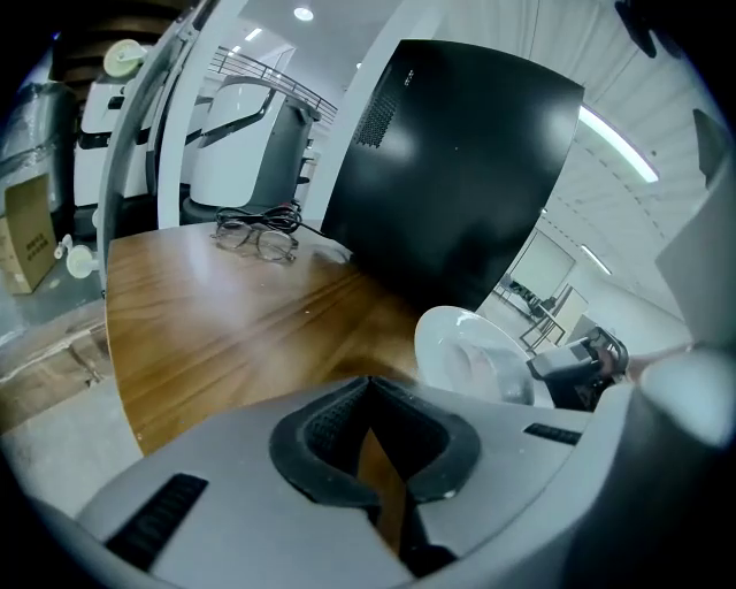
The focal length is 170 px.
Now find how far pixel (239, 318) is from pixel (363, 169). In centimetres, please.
Roughly 29.8 cm.
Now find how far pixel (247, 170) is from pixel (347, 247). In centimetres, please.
Roughly 107.8 cm.
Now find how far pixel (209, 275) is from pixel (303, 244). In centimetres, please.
Roughly 18.8 cm.
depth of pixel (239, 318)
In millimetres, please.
I'd estimate 145 mm.
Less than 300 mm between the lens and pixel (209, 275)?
Yes.
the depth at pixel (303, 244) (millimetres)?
Looks like 327 mm.
